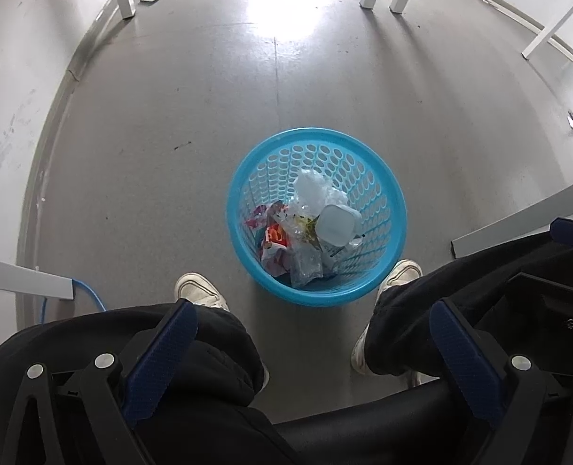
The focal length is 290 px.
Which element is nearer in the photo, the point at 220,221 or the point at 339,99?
the point at 220,221

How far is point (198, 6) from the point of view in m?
0.867

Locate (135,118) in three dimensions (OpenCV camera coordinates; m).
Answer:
(-0.440, -0.319, 0.705)

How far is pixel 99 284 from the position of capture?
1.914ft

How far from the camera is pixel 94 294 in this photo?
22.55 inches

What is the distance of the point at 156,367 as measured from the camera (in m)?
0.079

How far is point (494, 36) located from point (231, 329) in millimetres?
1981

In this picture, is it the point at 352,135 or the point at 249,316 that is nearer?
the point at 249,316

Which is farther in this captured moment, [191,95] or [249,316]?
[191,95]

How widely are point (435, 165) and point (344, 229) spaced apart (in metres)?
0.483

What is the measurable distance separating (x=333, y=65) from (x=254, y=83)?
0.275m

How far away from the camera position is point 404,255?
673 millimetres

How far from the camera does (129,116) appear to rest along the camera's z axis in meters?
0.706

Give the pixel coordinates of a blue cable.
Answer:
(93,293)

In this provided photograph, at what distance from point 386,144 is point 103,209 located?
2.565 ft

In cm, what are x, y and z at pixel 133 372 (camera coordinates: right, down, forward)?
(-4.5, 4.0, 6.8)

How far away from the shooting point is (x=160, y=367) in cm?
8.2

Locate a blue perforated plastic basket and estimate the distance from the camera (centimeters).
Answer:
(243,175), 42.2 centimeters

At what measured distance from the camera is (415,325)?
371 millimetres

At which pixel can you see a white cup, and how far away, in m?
(336, 226), 0.477 m
